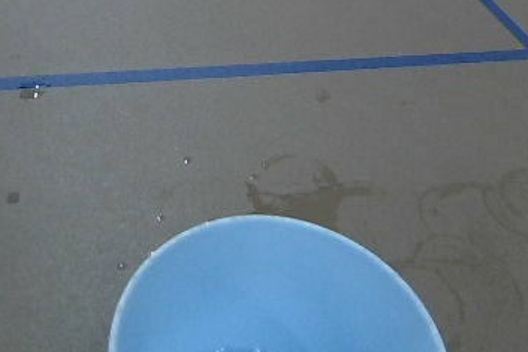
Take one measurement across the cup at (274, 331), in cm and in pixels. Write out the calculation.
Real size ~ 7.5 cm
Edge pixels: (111, 331), (436, 331)
Size in pixels = 436 - 111 = 325 px
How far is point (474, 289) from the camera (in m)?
0.28
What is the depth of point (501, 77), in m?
0.40
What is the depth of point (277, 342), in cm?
20.5
